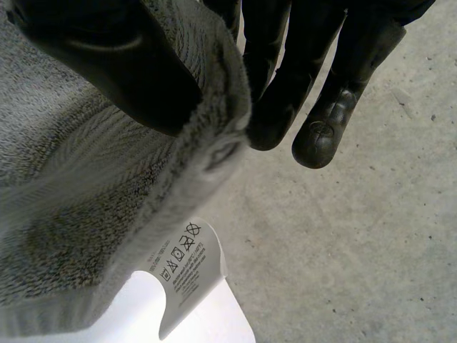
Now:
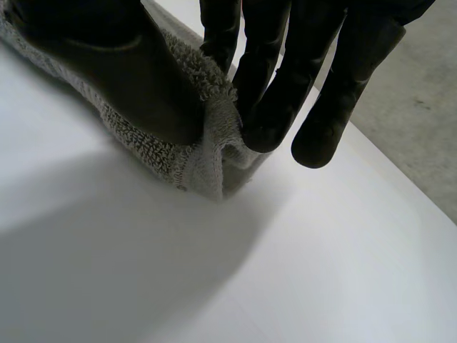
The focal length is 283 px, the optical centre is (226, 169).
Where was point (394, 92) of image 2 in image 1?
[235, 228]
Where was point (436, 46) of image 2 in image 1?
[263, 207]
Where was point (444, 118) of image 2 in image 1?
[260, 257]
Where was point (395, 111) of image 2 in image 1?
[233, 241]
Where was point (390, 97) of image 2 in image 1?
[232, 230]
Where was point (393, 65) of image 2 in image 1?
[237, 209]
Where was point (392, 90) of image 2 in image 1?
[234, 226]
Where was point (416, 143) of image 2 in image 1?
[242, 269]
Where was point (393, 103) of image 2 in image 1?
[232, 236]
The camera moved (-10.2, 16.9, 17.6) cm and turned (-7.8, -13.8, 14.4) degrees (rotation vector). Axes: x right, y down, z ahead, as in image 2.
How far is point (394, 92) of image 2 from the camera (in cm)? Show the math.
Match in image 1: (235, 228)
Lens distortion: small
With the camera's turn undone = (235, 228) rotated by (7.8, 13.8, -14.4) degrees = (314, 178)
Disparity in y = 178 − 92 = 86 px
Pixels from centre = 178 − 169 = 9 px
Depth = (focal length × move down − pixels from centre × move ahead) / disparity = (283 × 16.9 − 9 × 17.6) / 86 = (4782.7 − 158.4) / 86 = 4624.3 / 86 = 53.8 cm
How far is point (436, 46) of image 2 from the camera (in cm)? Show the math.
Match in image 1: (263, 207)
Lens distortion: small
With the camera's turn undone = (263, 207) rotated by (7.8, 13.8, -14.4) degrees = (339, 150)
Disparity in y = 150 − 46 = 104 px
Pixels from centre = 150 − 169 = -19 px
Depth = (focal length × move down − pixels from centre × move ahead) / disparity = (283 × 16.9 − (-19) × 17.6) / 104 = (4782.7 − (-334.4)) / 104 = 5117.1 / 104 = 49.2 cm
